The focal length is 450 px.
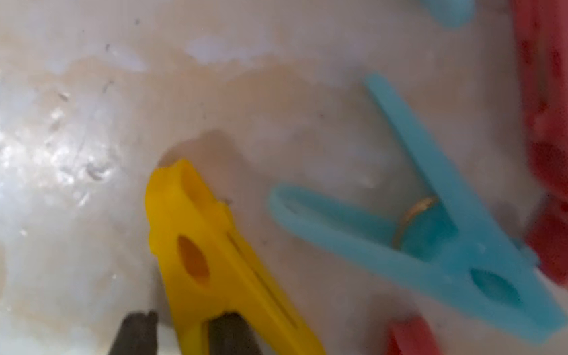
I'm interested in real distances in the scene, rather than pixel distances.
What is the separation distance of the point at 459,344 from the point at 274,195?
0.055 meters

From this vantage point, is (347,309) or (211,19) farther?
(347,309)

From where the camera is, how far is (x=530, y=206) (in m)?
0.106

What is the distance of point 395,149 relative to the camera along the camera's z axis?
97 millimetres

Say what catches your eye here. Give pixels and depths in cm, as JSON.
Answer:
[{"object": "yellow clothespin", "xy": [220, 259], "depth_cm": 9.0}]

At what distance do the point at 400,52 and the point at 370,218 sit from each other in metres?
0.032

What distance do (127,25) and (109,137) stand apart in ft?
0.073

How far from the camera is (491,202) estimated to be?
0.105 metres

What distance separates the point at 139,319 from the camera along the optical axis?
9.2cm

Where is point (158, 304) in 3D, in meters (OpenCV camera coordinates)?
(-0.029, 0.027, 0.106)

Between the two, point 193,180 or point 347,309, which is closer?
point 193,180

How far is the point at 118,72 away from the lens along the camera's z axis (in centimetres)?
8.3

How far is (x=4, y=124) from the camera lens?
0.274 feet

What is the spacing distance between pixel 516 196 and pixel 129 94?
0.079 m

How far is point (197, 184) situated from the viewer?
9.0cm

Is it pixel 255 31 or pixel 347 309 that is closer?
pixel 255 31

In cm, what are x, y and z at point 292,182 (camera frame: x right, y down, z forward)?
(0.1, 0.1, 9.7)

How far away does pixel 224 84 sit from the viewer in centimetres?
8.7
